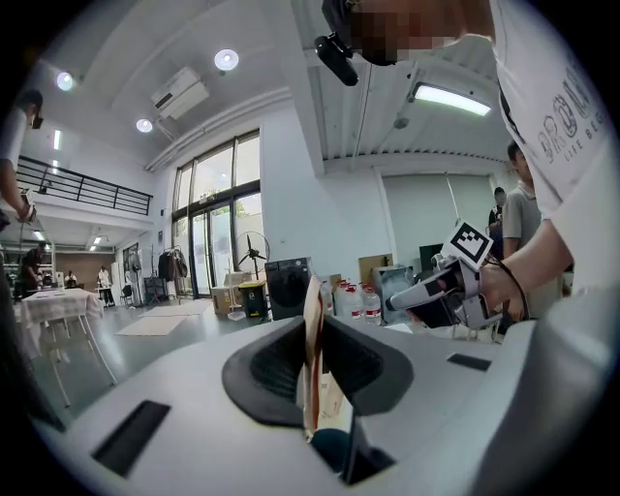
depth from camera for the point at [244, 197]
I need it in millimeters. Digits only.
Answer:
3232
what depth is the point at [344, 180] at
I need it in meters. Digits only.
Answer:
2.561
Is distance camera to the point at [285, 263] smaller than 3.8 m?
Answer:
Yep.
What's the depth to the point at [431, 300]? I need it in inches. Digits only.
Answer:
6.7
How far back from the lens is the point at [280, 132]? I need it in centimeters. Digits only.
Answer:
280.5
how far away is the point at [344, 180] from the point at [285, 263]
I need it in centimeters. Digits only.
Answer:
186.2
